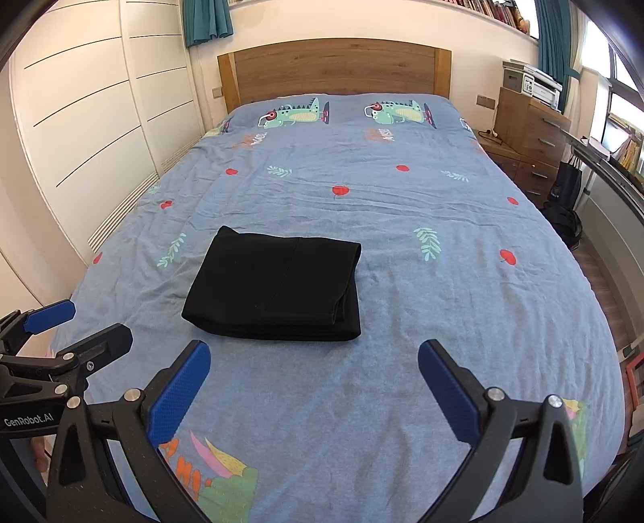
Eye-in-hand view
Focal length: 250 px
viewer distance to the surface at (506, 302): 13in
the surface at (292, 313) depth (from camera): 12in
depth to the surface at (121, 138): 32in
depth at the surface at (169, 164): 50in
